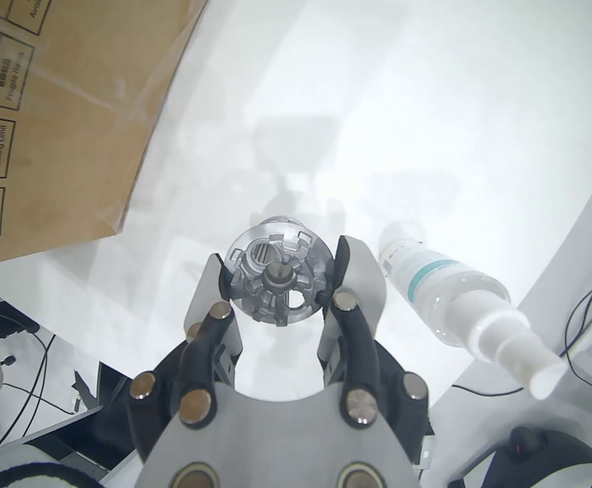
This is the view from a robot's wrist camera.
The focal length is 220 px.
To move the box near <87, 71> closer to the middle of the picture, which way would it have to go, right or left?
right
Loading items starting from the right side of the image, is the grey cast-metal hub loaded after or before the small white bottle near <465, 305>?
after
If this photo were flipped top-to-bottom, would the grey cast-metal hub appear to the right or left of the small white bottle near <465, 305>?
left
